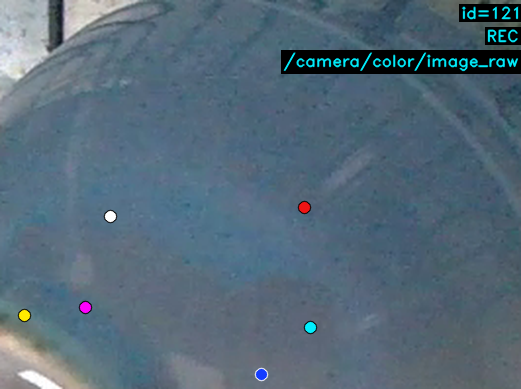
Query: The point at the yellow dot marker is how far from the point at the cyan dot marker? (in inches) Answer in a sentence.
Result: That's roughly 1.2 inches.
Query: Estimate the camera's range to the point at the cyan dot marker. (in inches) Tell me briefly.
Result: 3.3 inches, roughly.
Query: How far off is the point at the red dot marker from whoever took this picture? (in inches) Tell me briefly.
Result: 3.4 inches, roughly.
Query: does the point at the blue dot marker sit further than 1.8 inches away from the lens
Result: yes
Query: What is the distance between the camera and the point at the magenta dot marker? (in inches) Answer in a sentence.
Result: I'd estimate 3.3 inches.
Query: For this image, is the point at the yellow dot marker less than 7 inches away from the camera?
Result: yes
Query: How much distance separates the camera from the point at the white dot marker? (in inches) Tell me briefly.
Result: About 3.4 inches.
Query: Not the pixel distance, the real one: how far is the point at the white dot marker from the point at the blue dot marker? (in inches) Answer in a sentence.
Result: It comes to 1.0 inches.
